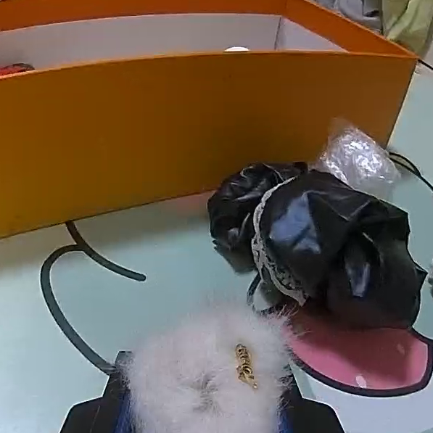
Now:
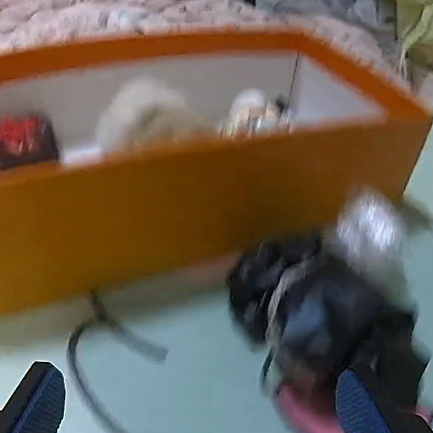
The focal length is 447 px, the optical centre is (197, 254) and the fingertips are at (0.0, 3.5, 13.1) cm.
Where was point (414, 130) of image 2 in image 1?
[398, 67]
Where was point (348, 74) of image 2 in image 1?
[331, 29]
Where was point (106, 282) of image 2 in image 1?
[85, 212]
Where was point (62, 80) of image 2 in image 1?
[48, 30]
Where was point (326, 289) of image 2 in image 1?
[313, 190]
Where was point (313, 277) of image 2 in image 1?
[298, 183]
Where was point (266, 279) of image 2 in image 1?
[250, 195]
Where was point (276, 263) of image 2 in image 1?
[260, 183]
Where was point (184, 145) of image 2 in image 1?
[170, 55]
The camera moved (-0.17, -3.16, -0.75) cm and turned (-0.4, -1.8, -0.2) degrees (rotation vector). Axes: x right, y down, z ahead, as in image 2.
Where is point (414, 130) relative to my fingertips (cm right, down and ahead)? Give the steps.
Match in image 1: (398, 67)
Lens distortion: too large to triangulate
Depth by eye ≈ 20.2 cm
Right of the camera ≈ 11.0 cm
Down from the camera ≈ -6.3 cm
Offset = (right, down, depth) - fingertips = (11.0, -6.3, 20.2) - (0.0, 3.5, 13.1) = (11.0, -9.8, 7.1) cm
Would the fingertips close on that exact spot? no
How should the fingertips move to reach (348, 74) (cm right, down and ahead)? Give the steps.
Match in image 1: (331, 29)
Lens distortion: too large to triangulate
Depth by eye ≈ 24.7 cm
Right of the camera ≈ 9.3 cm
Down from the camera ≈ -11.0 cm
Offset = (right, down, depth) - fingertips = (9.3, -11.0, 24.7) - (0.0, 3.5, 13.1) = (9.3, -14.5, 11.6) cm
Would the fingertips close on that exact spot? no
